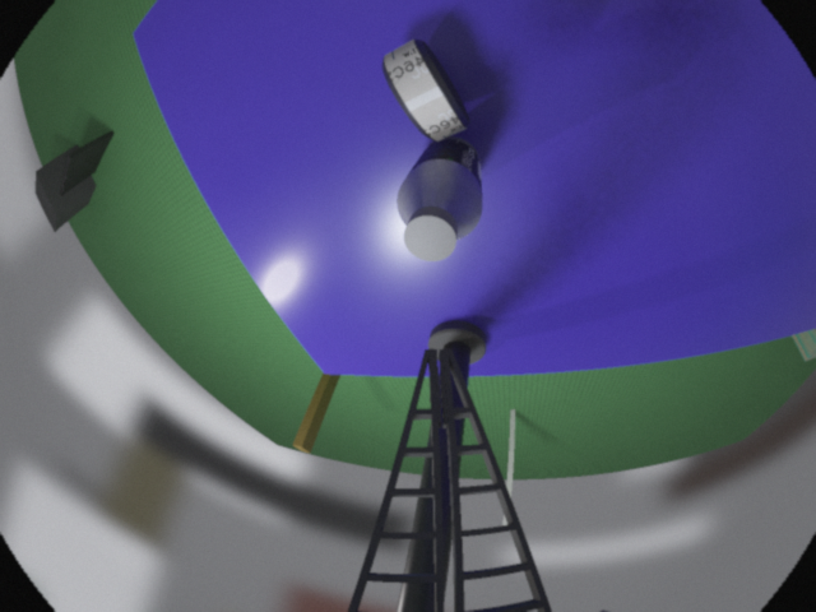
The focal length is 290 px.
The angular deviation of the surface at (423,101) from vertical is 79 deg.
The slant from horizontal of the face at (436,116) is 31 deg.
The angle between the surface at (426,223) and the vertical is 89 deg.
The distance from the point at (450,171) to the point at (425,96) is 56 mm.
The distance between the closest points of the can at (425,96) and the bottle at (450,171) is 5 mm.
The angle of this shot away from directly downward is 46 deg.
